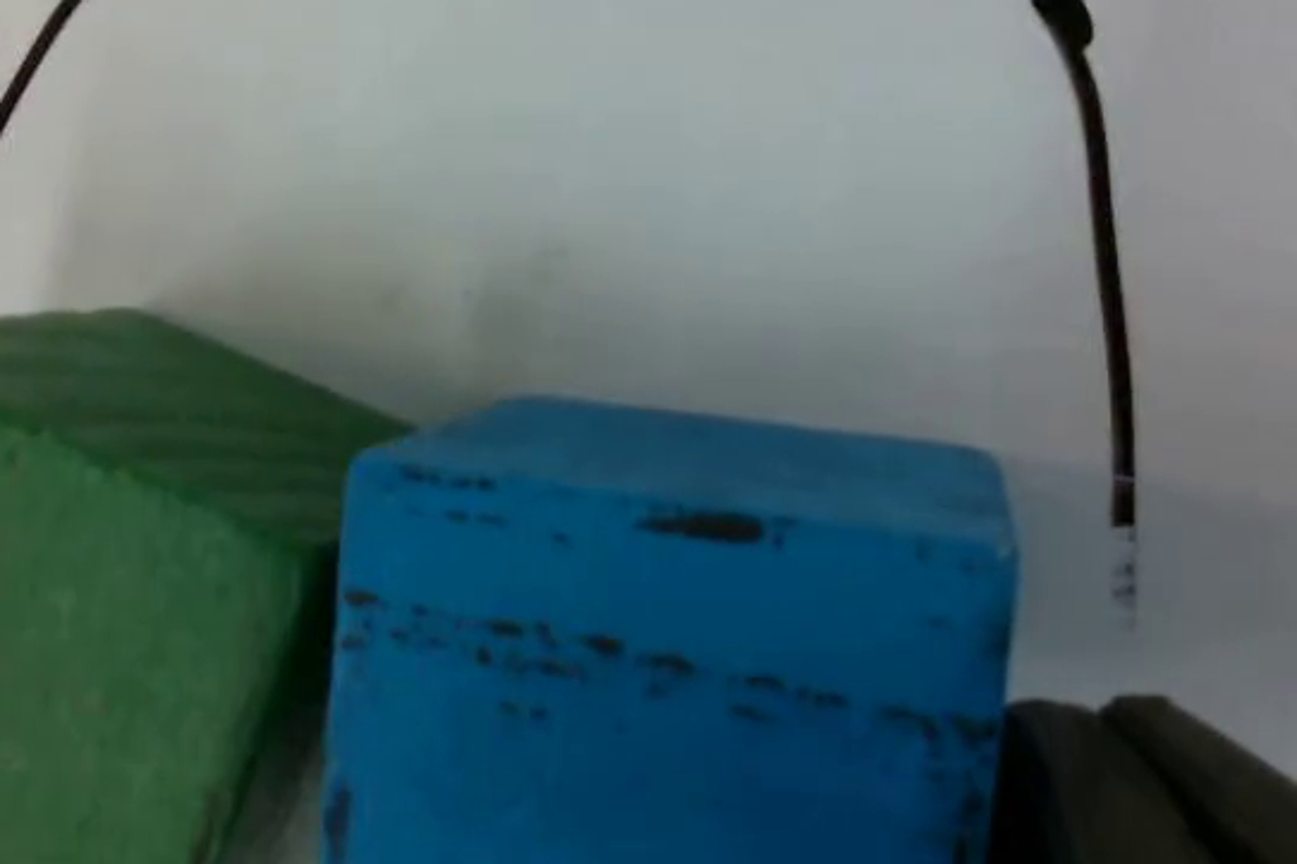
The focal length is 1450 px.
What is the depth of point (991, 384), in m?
0.15
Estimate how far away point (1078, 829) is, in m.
0.10
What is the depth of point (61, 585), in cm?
12.2
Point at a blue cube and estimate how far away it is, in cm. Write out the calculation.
Position in the image: (671, 664)
Edges: (336, 665), (1002, 708)
Apparent size = sqrt((1002 - 336)^2 + (708 - 665)^2) = 667 px
Physical size: about 4.9 cm
Distance = focal length * physical size / apparent size = 1450 * 4.9 / 667 = 10.7 cm
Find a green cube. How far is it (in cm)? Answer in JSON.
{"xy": [49, 580], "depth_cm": 12.2}
